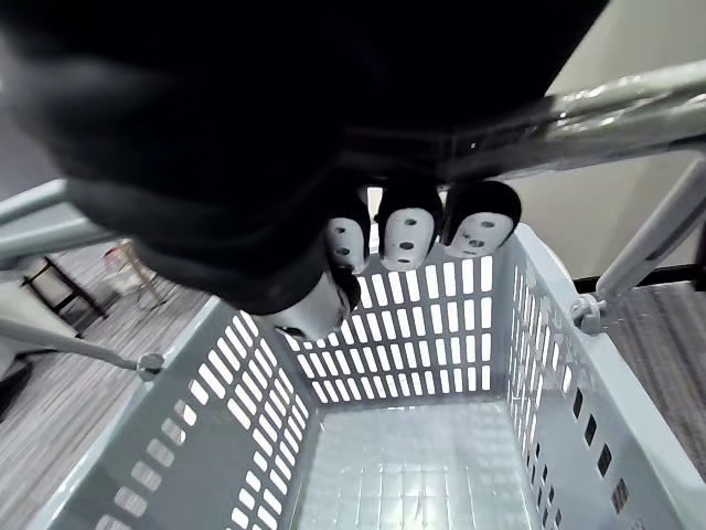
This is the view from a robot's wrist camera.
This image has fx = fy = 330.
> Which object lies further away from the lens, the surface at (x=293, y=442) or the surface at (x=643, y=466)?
surface at (x=293, y=442)
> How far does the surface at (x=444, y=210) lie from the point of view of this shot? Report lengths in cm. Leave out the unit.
8.4
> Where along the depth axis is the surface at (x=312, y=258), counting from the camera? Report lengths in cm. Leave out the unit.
7.5
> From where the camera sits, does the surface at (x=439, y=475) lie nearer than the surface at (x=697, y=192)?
nope
